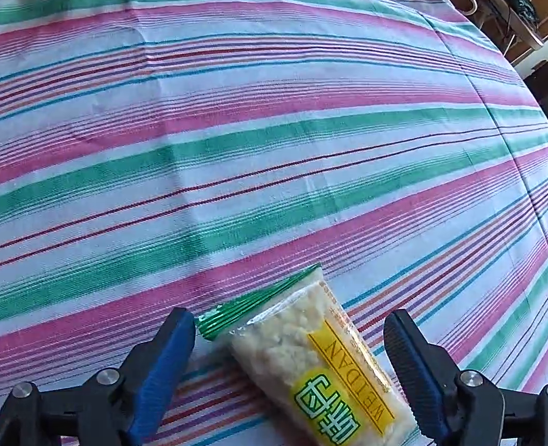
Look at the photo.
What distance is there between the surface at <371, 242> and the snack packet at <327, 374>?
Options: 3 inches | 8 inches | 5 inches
3 inches
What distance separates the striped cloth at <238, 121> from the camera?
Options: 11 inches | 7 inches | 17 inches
7 inches
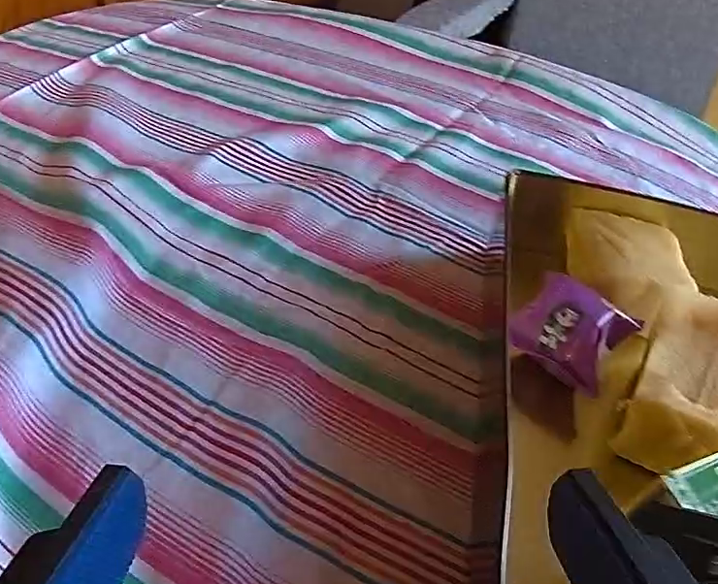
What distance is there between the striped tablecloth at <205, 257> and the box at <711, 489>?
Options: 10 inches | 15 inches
10 inches
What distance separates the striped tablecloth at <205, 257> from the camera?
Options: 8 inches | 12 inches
12 inches
